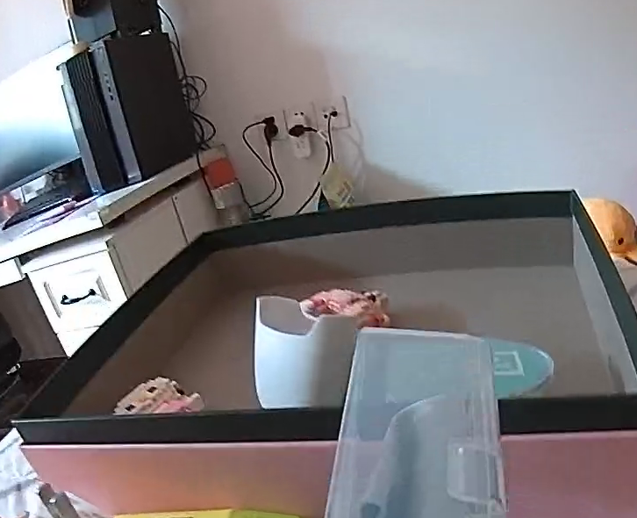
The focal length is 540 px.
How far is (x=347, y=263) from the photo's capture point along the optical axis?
0.402 metres

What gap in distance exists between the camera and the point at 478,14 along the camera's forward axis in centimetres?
118.8

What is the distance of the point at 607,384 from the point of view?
0.734ft

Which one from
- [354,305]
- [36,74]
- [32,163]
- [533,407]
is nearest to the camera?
[533,407]

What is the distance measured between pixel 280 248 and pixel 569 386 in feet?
0.800

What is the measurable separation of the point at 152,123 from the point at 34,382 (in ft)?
4.690

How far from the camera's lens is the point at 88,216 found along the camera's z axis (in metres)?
1.067

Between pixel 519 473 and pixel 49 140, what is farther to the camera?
pixel 49 140

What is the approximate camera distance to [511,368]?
198 millimetres

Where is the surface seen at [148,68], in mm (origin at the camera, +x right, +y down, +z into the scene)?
(-434, -503, 1282)

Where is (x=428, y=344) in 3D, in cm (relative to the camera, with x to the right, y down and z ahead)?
(2.4, 1.9, 11.6)

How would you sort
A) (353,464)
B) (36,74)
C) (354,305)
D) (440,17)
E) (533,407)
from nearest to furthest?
(353,464) → (533,407) → (354,305) → (440,17) → (36,74)

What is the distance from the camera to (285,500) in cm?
18.8

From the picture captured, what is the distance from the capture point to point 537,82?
3.936ft

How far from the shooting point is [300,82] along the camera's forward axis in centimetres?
138.9

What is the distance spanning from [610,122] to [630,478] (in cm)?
125.6

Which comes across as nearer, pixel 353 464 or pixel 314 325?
pixel 353 464

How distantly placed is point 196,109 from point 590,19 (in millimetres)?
1052

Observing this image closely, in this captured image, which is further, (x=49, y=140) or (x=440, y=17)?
(x=49, y=140)

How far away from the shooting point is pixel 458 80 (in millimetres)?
1263

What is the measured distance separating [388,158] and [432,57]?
11.45 inches

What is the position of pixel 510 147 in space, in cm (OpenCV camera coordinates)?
(45.9, -29.8, 128.1)

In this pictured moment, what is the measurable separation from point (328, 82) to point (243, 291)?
1060mm
